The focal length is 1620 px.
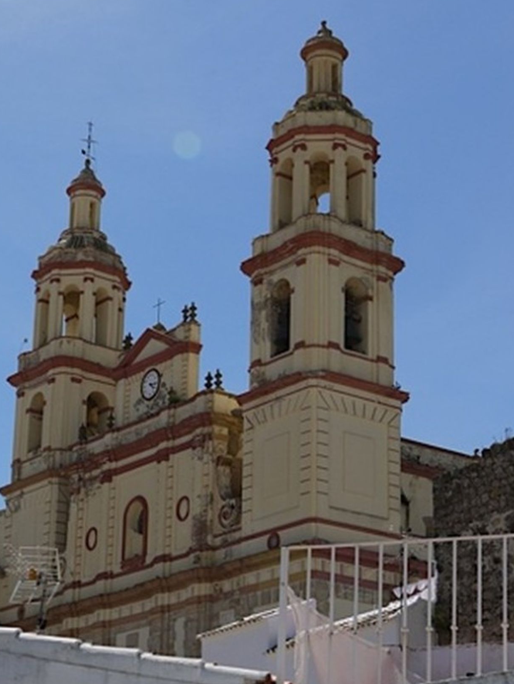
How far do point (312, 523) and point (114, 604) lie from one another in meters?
7.68

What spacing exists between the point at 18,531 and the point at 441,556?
18.2 metres

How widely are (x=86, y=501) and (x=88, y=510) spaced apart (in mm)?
260

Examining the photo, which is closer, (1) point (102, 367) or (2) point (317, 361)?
(2) point (317, 361)

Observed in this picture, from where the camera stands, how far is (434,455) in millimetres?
40930

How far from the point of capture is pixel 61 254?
42.9 m

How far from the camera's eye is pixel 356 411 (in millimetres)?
33375

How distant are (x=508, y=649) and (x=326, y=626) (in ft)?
7.59

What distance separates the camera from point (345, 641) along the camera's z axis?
982 centimetres

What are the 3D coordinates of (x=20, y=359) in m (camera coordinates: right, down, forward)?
(-6.30, 0.46, 43.15)

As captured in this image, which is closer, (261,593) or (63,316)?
(261,593)

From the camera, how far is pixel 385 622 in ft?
49.3

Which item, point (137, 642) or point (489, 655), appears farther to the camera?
point (137, 642)

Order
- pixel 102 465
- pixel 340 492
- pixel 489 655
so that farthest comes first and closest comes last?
pixel 102 465, pixel 340 492, pixel 489 655

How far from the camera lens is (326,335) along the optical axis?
33753 mm

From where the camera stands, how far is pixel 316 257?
34232 mm

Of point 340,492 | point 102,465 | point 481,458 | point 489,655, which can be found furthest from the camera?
point 102,465

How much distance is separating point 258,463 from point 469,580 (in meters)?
9.73

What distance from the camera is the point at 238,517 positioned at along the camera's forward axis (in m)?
34.9

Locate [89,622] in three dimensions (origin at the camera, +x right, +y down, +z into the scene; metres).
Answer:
(-3.94, 6.62, 38.01)

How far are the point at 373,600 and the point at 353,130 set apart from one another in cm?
1125

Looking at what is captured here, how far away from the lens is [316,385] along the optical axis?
3279cm

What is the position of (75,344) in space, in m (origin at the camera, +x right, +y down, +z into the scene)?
(-4.67, 0.08, 41.81)
